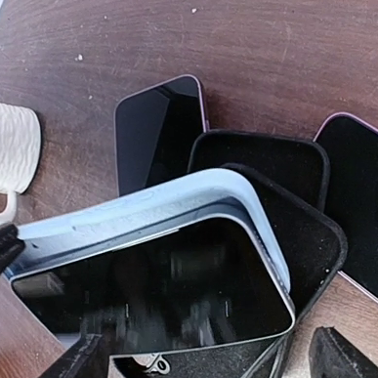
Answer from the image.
The gripper's remaining advance to be level with the phone at column 153, row 303 is 41 millimeters.
The left/right displacement of the phone at column 153, row 303 relative to the tool tip is 24 millimeters left.
